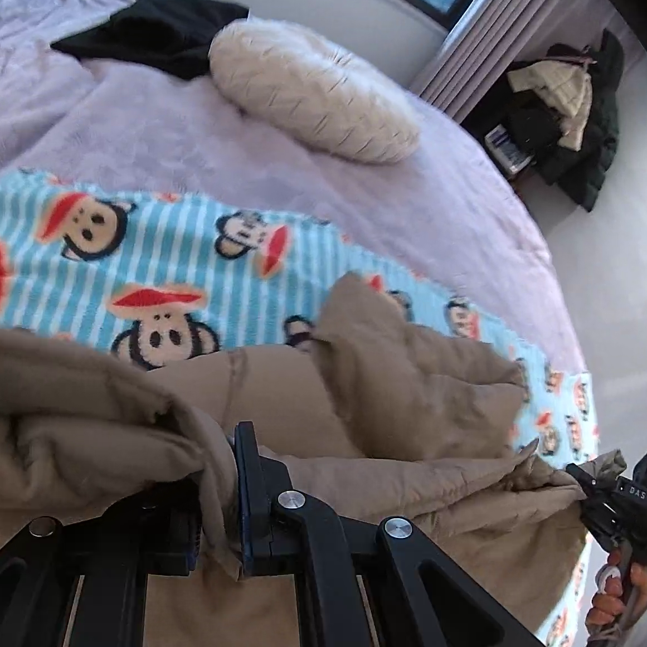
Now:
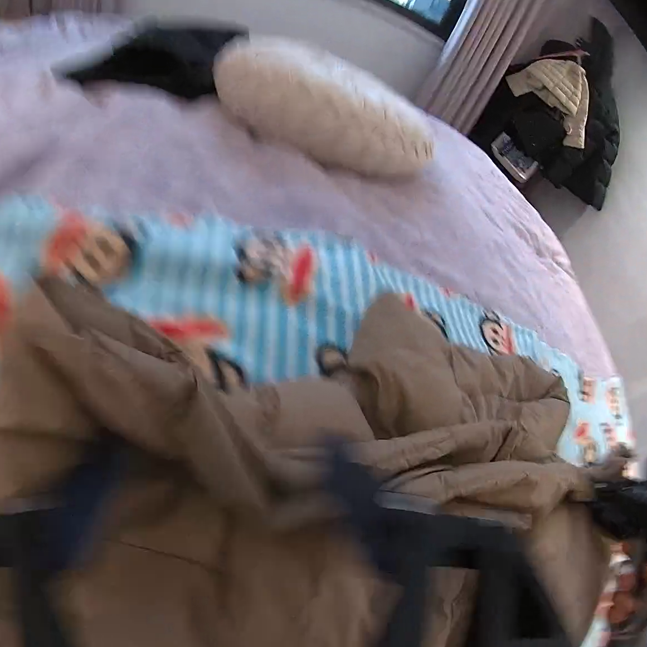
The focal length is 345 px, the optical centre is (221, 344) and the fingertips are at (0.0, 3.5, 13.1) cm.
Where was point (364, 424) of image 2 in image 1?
[323, 390]
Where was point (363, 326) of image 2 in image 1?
[329, 302]
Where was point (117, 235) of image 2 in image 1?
[109, 209]
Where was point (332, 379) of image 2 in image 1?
[296, 348]
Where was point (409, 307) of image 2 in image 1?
[373, 287]
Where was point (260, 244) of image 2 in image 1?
[240, 221]
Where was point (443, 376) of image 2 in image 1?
[398, 353]
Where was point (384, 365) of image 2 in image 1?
[344, 338]
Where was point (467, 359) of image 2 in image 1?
[426, 339]
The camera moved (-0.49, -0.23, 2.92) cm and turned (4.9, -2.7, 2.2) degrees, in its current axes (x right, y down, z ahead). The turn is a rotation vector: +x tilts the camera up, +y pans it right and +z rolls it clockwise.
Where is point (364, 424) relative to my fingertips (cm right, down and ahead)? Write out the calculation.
Match in image 1: (323, 390)
Lens distortion: too large to triangulate
Depth by eye ≈ 17.6 cm
Right of the camera ≈ 8.0 cm
Down from the camera ≈ 4.5 cm
Offset = (right, down, depth) - fingertips = (8.0, 4.5, 17.6) - (0.0, 3.5, 13.1) = (8.0, 1.0, 4.5) cm
Between the fingers? no
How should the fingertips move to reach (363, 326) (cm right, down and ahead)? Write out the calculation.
Match in image 1: (329, 302)
Lens distortion: too large to triangulate
Depth by eye ≈ 20.6 cm
Right of the camera ≈ 9.0 cm
Down from the camera ≈ -1.1 cm
Offset = (right, down, depth) - fingertips = (9.0, -1.1, 20.6) - (0.0, 3.5, 13.1) = (9.0, -4.6, 7.5) cm
Between the fingers? no
